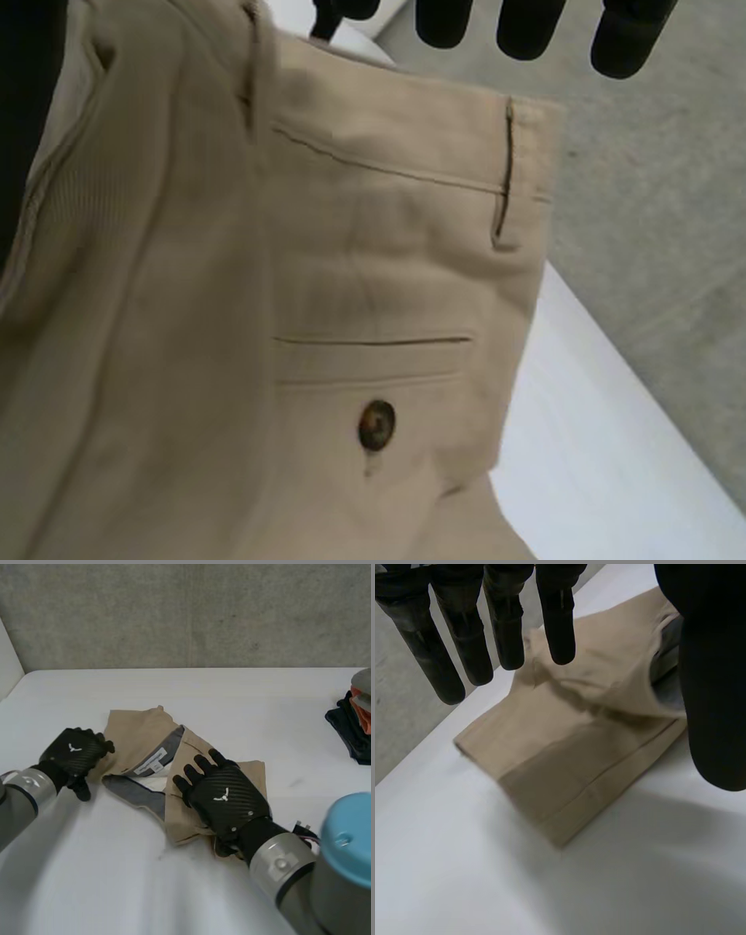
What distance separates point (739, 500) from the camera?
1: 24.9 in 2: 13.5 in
1
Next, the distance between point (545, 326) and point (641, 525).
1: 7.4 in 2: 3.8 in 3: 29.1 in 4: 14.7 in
1
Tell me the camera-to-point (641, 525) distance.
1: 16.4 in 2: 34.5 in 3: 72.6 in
1
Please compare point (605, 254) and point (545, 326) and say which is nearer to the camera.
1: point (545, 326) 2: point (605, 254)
1
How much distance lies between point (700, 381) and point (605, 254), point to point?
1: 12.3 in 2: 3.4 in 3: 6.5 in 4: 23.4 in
3
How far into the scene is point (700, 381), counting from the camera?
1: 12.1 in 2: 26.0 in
2
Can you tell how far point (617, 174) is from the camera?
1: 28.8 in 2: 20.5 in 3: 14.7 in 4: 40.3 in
1
